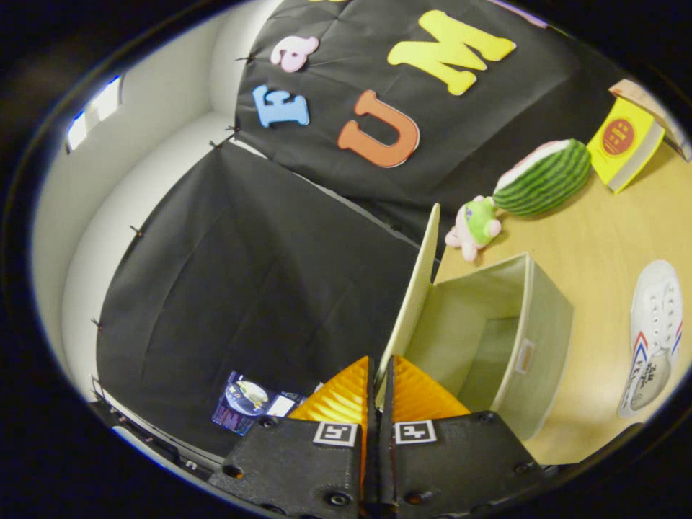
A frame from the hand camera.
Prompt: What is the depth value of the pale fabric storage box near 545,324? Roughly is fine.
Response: 0.18m.

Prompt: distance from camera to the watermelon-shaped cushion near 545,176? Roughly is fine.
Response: 0.32m.

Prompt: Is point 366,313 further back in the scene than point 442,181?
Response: Yes.

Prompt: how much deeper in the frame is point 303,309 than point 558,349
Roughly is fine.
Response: 0.78m.

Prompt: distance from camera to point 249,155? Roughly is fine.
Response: 1.01m.

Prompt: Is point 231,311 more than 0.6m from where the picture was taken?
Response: Yes.

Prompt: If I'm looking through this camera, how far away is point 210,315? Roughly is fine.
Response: 0.88m.

